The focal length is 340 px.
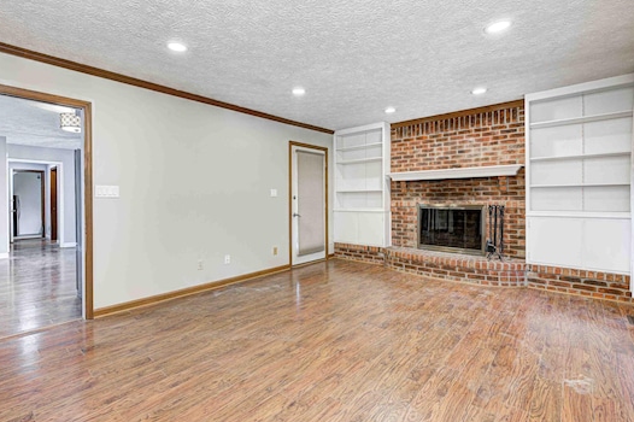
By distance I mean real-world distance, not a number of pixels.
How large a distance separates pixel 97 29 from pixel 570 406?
3.96m

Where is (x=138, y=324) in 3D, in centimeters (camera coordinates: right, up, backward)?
(-168, -106, -306)

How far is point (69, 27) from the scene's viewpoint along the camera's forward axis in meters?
2.33

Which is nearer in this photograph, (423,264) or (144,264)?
(144,264)

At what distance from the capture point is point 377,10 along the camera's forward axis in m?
2.28

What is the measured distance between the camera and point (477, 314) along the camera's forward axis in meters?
3.53

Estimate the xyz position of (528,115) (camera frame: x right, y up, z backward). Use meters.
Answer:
(2.69, 1.24, -4.47)

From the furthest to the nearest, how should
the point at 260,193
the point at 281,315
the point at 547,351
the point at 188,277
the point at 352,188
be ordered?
the point at 352,188, the point at 260,193, the point at 188,277, the point at 281,315, the point at 547,351

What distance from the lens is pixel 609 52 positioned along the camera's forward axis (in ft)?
10.5

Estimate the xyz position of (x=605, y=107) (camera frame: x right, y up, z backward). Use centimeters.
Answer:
(330, 120, -407)

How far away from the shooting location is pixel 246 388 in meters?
2.11

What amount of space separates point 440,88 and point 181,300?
3.92 m

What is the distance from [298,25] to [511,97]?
11.0 ft

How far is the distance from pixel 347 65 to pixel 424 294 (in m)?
2.78

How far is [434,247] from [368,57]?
11.3 feet

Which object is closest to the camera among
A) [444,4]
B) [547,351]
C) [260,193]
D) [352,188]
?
[444,4]

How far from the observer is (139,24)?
2340 mm

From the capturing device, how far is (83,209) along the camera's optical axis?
3.15 m

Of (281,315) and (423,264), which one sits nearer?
(281,315)

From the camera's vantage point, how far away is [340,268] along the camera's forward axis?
221 inches

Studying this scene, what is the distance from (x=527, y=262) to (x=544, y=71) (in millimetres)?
2316

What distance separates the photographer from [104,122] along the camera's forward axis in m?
3.22

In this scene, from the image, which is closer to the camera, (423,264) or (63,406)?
(63,406)
